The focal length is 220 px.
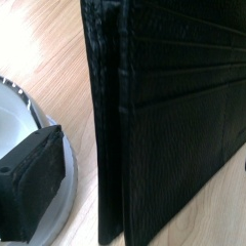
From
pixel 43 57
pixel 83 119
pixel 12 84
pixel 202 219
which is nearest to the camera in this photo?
pixel 12 84

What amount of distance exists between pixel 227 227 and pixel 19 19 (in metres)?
0.38

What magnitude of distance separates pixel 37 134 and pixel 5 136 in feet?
0.49

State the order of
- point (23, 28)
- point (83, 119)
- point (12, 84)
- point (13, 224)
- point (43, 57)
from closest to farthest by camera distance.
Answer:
point (13, 224) < point (12, 84) < point (83, 119) < point (43, 57) < point (23, 28)

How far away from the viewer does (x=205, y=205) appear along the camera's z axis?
0.668 feet

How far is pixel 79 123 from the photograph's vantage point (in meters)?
0.25

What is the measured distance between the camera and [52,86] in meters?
0.28

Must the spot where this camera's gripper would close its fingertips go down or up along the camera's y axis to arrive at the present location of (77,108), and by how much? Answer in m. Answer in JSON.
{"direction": "up", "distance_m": 0.025}

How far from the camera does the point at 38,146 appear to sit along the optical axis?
3.13 inches

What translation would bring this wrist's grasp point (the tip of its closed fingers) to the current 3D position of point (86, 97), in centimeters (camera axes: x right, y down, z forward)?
(-5.7, -3.7, 15.3)

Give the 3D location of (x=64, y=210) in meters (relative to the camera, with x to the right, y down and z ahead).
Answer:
(-0.051, 0.076, 0.194)

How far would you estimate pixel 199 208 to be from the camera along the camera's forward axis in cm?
20.3

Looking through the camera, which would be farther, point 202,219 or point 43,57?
point 43,57

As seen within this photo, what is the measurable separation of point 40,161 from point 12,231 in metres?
0.02

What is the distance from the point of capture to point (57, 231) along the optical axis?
7.52 inches

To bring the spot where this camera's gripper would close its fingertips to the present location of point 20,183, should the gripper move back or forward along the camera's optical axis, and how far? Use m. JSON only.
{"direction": "back", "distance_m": 0.046}

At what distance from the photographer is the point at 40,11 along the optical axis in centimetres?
34.8

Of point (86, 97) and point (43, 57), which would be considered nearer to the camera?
point (86, 97)

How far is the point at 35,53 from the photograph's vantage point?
304 millimetres

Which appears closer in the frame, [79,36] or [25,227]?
[25,227]

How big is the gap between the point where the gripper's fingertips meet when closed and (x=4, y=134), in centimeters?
16.3

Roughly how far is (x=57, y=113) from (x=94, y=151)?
0.215ft

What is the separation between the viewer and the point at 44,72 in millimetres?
288

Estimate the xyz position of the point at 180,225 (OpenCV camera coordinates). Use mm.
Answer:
(52, 91, 196)

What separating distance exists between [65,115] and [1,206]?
19.5cm

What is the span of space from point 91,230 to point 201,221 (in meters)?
0.10

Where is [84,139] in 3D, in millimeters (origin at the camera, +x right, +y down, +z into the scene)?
(-41, 18, 240)
